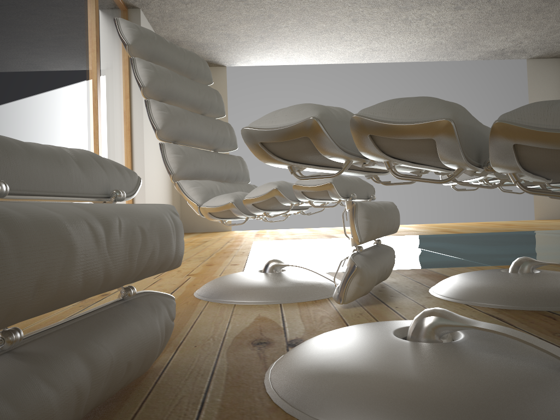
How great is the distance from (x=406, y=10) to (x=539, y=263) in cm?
456

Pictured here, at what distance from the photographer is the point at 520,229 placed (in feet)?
16.3

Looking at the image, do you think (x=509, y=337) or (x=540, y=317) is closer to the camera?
(x=509, y=337)

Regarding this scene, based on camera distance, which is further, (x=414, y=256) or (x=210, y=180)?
(x=414, y=256)

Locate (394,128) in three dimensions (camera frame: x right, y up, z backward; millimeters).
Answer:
(130, 77, -553)

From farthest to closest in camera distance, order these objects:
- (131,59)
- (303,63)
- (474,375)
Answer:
(303,63) > (131,59) > (474,375)

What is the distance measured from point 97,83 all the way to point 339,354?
12.6 feet

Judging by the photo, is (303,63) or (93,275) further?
(303,63)

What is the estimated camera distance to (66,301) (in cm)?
53

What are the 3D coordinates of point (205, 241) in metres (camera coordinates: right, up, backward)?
(-0.73, -0.45, -4.71)

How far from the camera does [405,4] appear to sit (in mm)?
5226

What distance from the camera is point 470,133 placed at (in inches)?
23.1

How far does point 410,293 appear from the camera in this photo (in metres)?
1.56

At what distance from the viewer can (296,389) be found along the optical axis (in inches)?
27.7

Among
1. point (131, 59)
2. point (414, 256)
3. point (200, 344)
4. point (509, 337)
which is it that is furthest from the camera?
point (414, 256)

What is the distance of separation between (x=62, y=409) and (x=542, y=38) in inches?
290

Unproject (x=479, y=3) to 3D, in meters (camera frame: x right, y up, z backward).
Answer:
(2.17, 2.08, -5.25)

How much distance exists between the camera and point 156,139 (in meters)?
5.63

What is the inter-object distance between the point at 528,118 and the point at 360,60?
700cm

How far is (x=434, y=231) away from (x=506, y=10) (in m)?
2.66

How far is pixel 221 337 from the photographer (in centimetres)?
109

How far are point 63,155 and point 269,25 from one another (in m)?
5.34

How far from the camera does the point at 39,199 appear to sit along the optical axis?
0.62 meters
